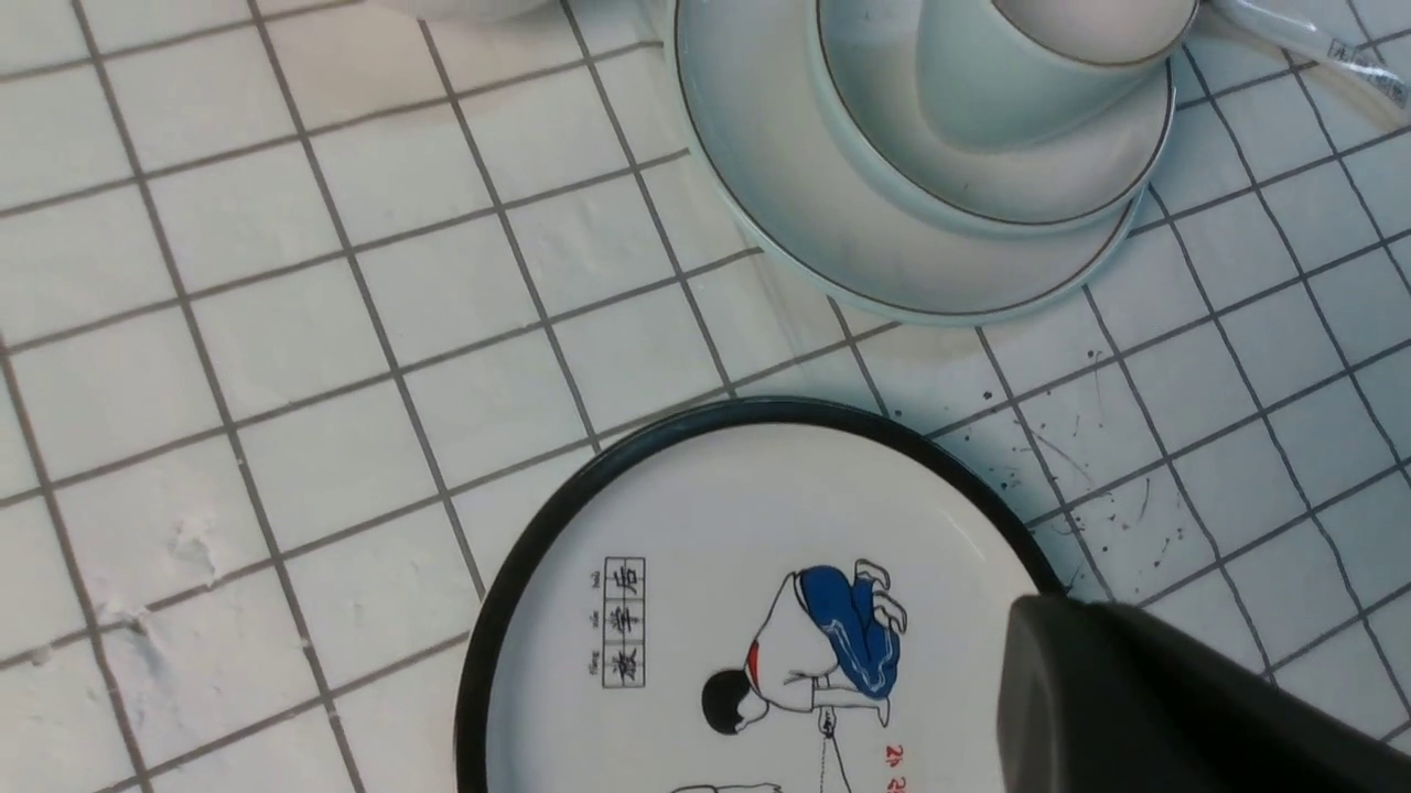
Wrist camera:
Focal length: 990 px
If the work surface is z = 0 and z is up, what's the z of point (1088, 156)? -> 0.030 meters
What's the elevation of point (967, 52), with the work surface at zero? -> 0.063 meters
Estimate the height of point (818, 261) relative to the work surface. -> 0.016 meters
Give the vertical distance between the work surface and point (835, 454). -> 0.015 meters
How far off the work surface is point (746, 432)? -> 0.017 meters
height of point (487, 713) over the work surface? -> 0.020 meters
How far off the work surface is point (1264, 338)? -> 0.000 meters
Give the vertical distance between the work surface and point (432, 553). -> 0.000 meters
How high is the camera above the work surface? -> 0.300 meters
